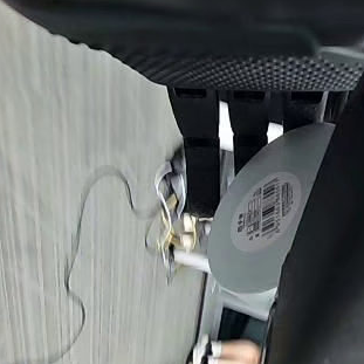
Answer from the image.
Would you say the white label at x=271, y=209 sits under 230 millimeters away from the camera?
Yes.
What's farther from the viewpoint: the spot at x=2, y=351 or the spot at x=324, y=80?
spot at x=2, y=351
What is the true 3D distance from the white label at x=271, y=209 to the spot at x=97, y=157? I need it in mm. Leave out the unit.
1175
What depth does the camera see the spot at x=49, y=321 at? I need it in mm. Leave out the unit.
1251
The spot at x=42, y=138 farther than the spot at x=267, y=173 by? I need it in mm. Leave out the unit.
933
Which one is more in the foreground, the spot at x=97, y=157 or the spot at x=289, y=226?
spot at x=289, y=226
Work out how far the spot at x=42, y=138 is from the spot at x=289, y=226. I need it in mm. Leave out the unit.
1036
